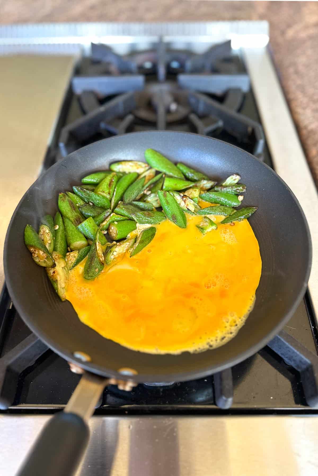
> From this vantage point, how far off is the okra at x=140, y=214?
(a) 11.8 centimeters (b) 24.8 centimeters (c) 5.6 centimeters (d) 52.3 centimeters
(d) 52.3 centimeters
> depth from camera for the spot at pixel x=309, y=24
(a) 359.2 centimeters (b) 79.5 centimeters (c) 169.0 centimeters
(b) 79.5 centimeters
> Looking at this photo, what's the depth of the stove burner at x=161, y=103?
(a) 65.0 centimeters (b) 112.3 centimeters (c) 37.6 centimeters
(a) 65.0 centimeters
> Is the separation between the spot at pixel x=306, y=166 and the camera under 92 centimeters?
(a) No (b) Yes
(b) Yes
